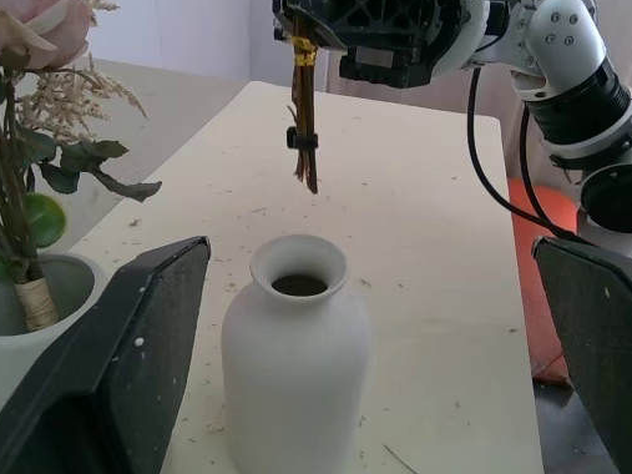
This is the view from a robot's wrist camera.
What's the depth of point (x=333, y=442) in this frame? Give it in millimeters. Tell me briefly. Seen from the camera, point (x=333, y=442) lies at a depth of 261 millimeters.
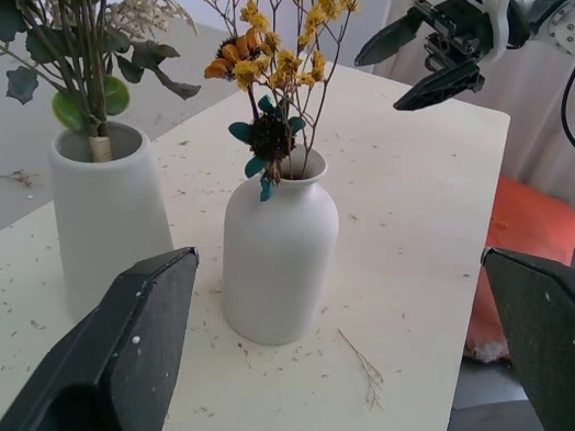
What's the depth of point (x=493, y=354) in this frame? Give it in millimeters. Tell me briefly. Seen from the camera, point (x=493, y=354) lies at a depth of 1197 millimeters.
